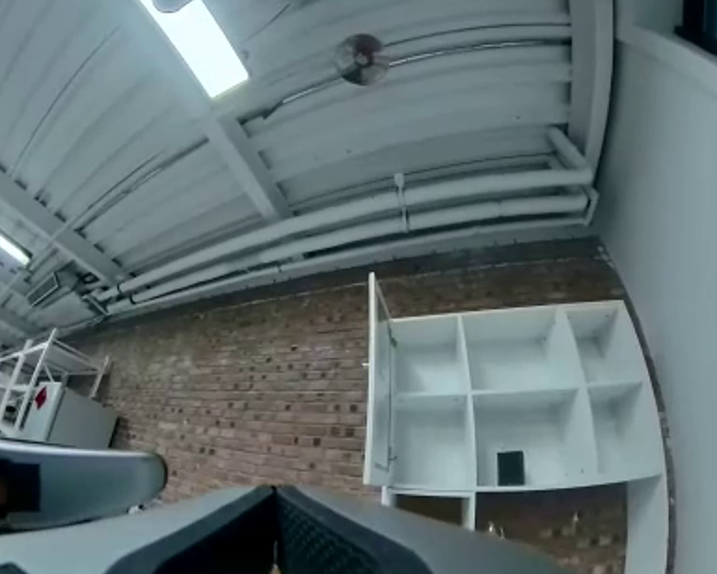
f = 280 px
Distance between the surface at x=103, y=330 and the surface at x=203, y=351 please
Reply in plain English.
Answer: Somewhere around 187 centimetres.
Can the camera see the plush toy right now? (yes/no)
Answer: No.
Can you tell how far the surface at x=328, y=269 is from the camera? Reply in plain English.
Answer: 189 centimetres or so.
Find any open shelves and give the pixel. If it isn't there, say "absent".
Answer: x=518, y=397
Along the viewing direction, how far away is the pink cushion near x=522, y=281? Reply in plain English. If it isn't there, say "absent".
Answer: absent
